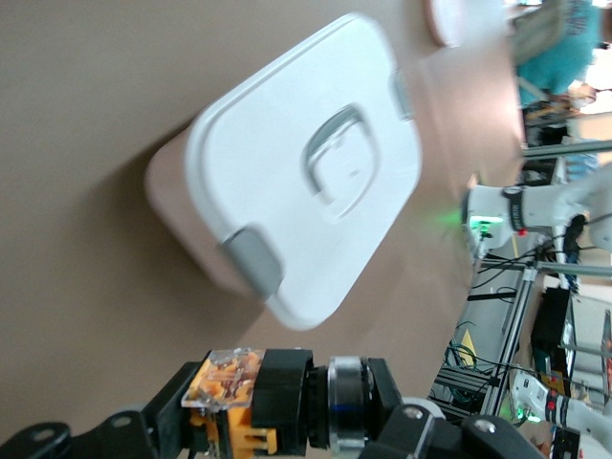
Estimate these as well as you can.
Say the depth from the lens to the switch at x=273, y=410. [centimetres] 11.6
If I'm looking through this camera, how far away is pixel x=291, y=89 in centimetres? 34.4
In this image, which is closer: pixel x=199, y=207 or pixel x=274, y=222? pixel x=199, y=207
